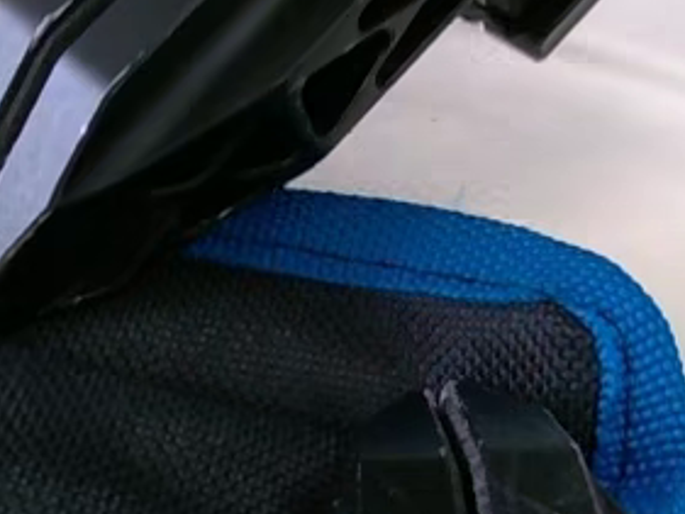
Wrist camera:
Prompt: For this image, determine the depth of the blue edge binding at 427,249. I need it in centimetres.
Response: Its depth is about 11.2 cm.

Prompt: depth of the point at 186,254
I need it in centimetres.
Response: I'd say 11.1 cm.

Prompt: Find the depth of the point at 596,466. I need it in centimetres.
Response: Around 9.7 cm.

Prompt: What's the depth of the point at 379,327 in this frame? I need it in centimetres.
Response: I'd estimate 10.5 cm.

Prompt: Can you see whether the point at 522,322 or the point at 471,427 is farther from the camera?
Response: The more distant is the point at 522,322.

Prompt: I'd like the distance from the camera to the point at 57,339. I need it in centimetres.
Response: Roughly 9.9 cm from the viewpoint.

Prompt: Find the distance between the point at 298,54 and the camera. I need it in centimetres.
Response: 8.9 cm, roughly.

